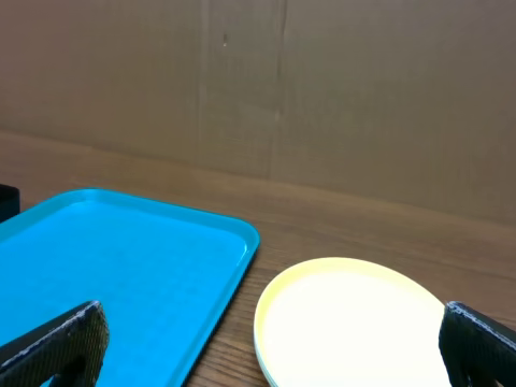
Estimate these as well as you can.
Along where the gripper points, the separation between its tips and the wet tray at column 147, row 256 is 0.27 m.
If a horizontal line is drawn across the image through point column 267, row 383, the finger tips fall above it.
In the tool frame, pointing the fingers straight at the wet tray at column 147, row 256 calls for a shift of 0.15 m to the left and 0.17 m down.
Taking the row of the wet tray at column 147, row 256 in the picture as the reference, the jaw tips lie below it.
